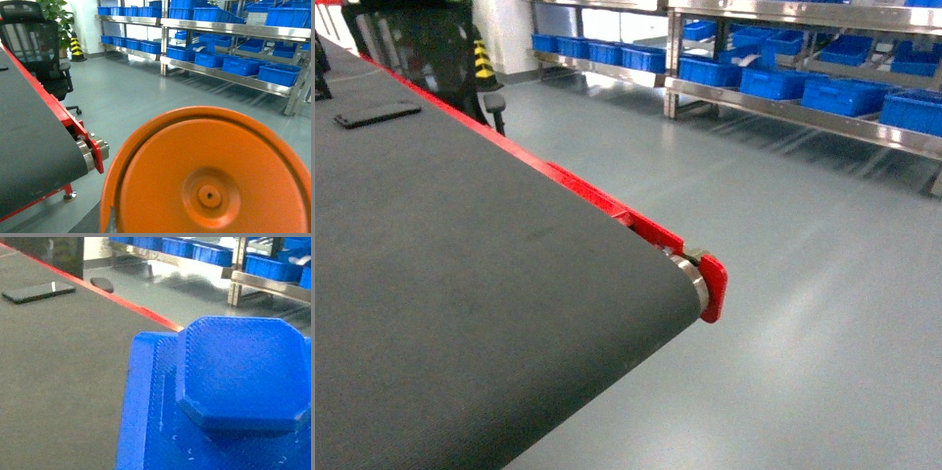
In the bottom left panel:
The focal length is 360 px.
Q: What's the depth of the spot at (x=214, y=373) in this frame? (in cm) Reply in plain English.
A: 6.3 cm from the camera.
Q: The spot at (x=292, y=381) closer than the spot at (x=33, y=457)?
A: Yes.
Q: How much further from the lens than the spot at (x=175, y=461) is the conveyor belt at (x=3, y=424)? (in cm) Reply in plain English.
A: by 39.7 cm
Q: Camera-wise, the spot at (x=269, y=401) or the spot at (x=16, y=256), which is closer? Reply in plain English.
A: The spot at (x=269, y=401) is in front.
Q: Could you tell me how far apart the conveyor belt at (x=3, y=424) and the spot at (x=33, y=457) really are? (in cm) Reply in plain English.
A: Close to 8.2 cm.
